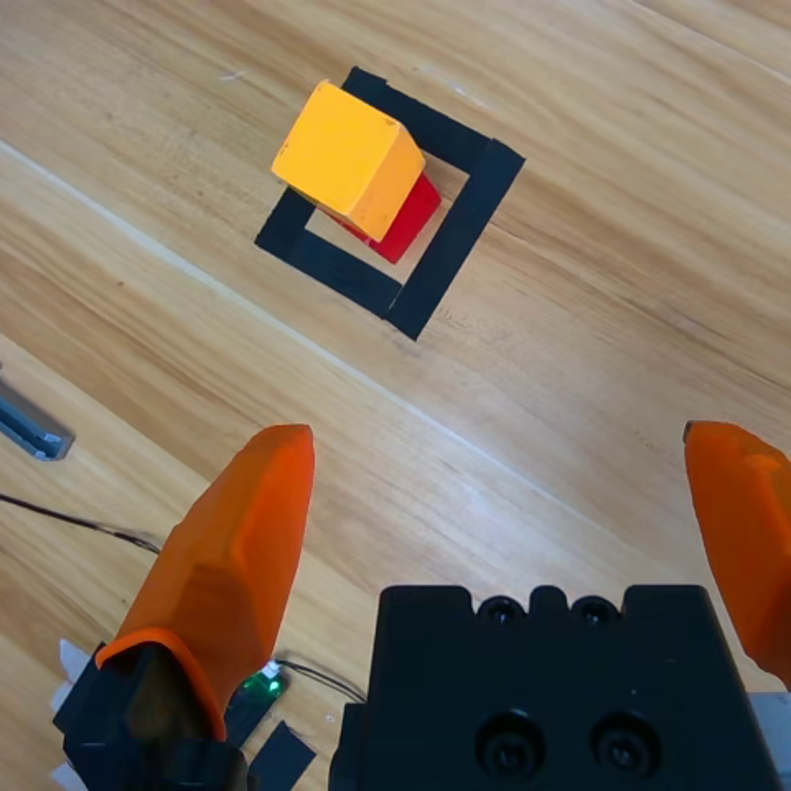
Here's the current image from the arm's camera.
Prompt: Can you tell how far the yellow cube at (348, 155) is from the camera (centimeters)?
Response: Roughly 24.0cm.

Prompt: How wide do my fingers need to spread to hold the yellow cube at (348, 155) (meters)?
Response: 0.050m

